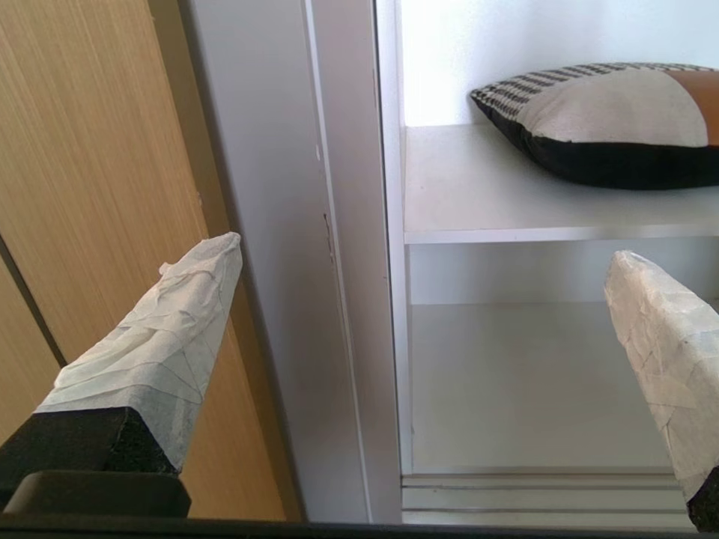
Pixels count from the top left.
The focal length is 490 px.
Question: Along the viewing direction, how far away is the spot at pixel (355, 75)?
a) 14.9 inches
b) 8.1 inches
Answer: a

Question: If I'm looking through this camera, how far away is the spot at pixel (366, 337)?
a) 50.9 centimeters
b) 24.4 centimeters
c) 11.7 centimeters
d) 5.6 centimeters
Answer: a

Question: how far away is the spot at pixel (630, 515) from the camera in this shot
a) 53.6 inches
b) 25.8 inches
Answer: b

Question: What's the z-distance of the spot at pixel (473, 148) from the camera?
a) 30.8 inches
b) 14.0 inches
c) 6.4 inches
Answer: a

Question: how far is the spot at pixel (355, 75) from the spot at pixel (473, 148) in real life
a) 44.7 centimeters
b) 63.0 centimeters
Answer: a

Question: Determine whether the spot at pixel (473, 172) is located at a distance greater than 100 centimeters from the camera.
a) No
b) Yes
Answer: a

